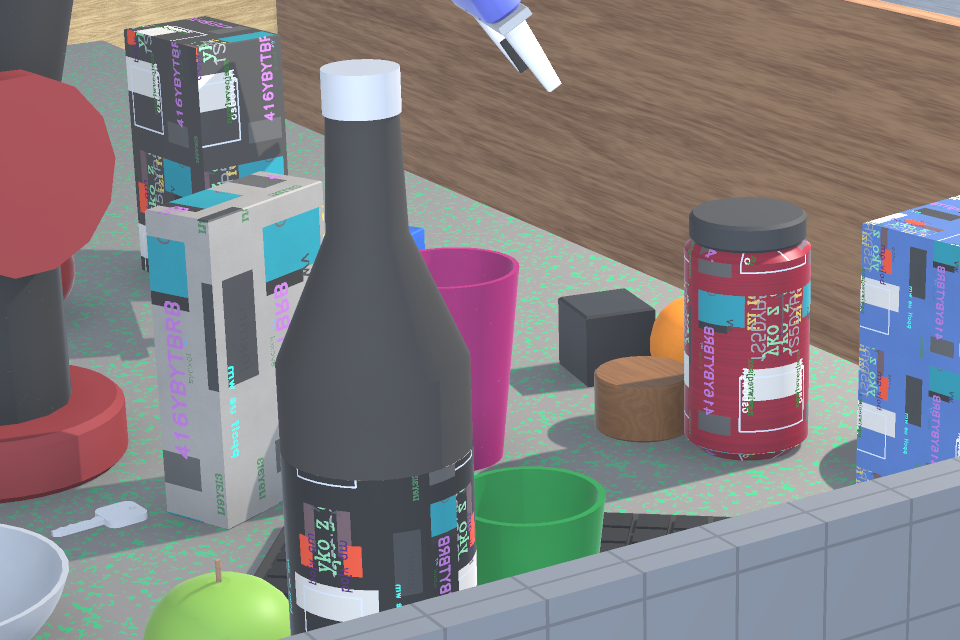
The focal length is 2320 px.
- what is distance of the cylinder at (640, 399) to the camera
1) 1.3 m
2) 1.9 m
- 1)
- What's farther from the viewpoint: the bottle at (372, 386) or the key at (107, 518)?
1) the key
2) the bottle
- 1)
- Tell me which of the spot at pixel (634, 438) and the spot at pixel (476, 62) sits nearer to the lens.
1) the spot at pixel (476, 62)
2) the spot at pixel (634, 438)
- 2)
